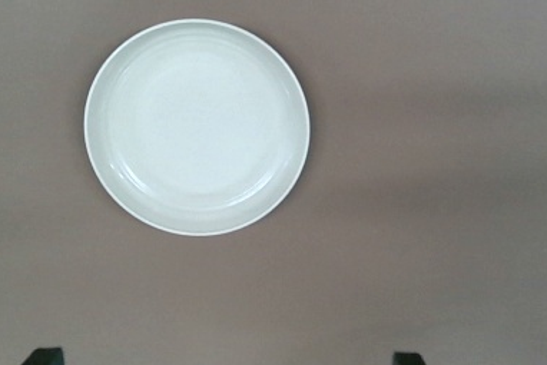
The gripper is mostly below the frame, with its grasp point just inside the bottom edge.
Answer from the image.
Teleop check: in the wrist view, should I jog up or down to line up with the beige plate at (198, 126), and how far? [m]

0.052 meters up.

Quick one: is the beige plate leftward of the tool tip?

Yes.

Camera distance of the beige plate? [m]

About 0.510 meters.

